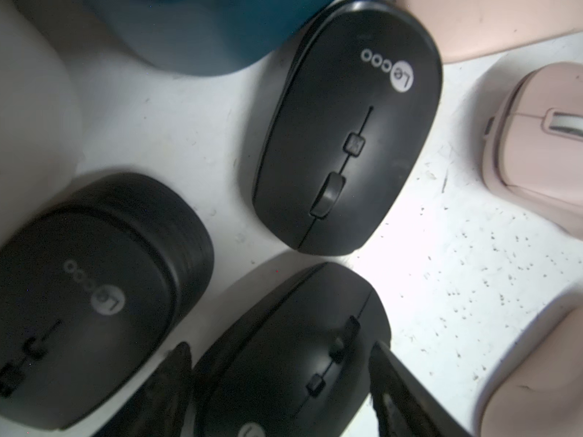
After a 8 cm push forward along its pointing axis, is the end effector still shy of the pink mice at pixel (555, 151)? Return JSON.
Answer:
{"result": false}
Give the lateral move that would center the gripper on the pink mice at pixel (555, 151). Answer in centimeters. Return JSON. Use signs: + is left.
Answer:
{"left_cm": -11.5}
